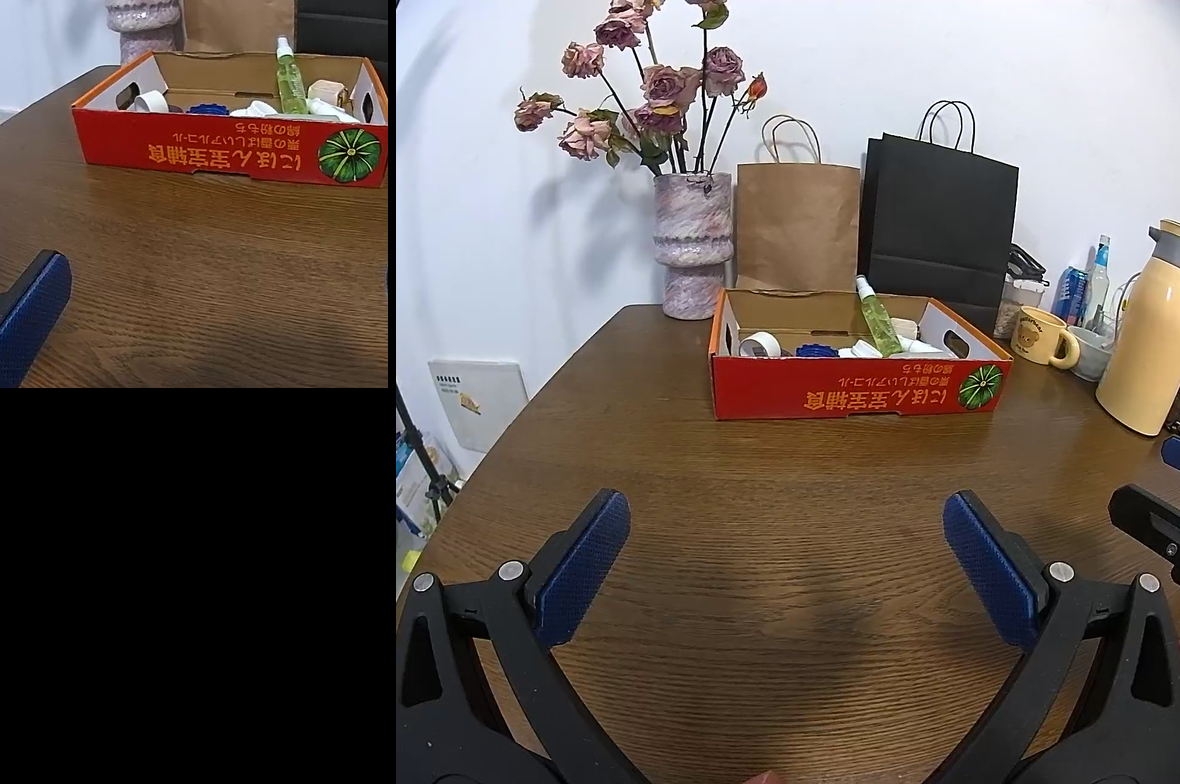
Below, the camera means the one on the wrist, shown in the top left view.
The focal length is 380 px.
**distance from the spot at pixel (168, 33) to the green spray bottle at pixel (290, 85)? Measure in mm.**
Roughly 280 mm.

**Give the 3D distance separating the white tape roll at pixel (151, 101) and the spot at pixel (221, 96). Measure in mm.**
Roughly 143 mm.

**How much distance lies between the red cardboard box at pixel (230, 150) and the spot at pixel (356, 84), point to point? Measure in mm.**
Roughly 256 mm.

